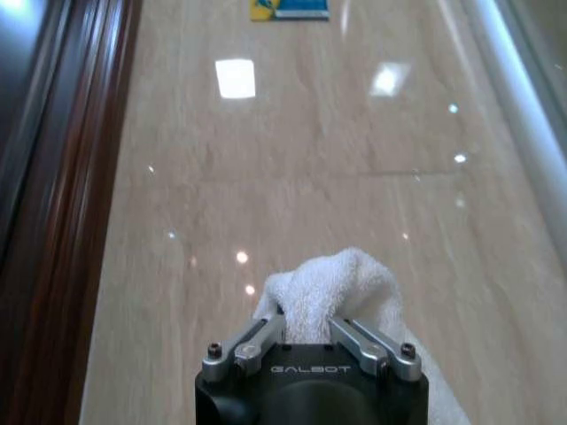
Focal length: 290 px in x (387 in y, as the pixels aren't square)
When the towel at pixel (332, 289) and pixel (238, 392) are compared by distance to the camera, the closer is pixel (238, 392).
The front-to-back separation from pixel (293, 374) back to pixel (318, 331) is four centimetres.
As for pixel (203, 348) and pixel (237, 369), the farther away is pixel (203, 348).
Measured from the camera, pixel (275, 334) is fifteen centimetres away.
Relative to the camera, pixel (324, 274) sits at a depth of eighteen centimetres.
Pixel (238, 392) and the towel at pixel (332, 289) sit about eight centimetres from each other.
